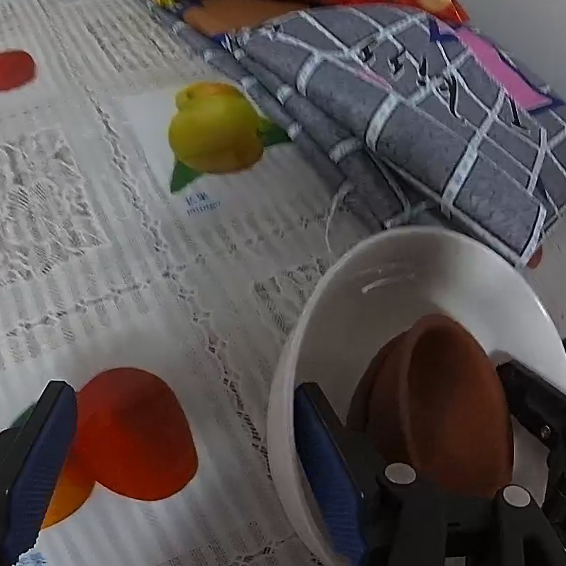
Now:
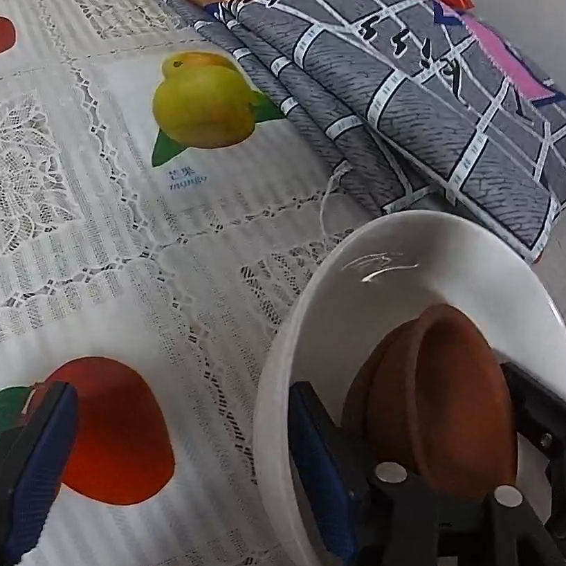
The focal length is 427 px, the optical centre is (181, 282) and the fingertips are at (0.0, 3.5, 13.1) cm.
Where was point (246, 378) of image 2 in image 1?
[261, 383]
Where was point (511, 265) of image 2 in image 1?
[501, 273]
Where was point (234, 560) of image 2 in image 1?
[252, 550]
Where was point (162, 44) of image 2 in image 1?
[175, 76]
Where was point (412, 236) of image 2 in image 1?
[407, 250]
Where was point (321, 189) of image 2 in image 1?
[326, 208]
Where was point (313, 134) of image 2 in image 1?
[317, 157]
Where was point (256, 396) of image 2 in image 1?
[268, 400]
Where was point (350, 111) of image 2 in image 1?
[350, 134]
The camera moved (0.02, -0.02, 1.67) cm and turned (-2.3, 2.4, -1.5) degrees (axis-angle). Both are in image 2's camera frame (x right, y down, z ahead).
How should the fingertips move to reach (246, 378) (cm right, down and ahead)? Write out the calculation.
Same point in image 1: (261, 383)
Lens distortion: too large to triangulate
Estimated depth ≈ 14.5 cm
Right of the camera = (x - centre x) * depth / focal length = (246 - 181) * 14.5 / 427 = 2.2 cm
Down from the camera = (y - centre y) * depth / focal length = (378 - 282) * 14.5 / 427 = 3.3 cm
Offset = (right, down, depth) - fingertips = (2.2, 3.3, 14.5) - (0.0, 3.5, 13.1) = (2.2, -0.2, 1.4) cm
Between the fingers? maybe
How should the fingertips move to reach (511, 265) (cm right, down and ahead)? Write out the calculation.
Same point in image 1: (501, 273)
Lens distortion: too large to triangulate
Estimated depth ≈ 11.1 cm
Right of the camera ≈ 11.0 cm
Down from the camera ≈ -0.6 cm
Offset = (right, down, depth) - fingertips = (11.0, -0.6, 11.1) - (0.0, 3.5, 13.1) = (11.0, -4.1, -2.0) cm
Between the fingers? no
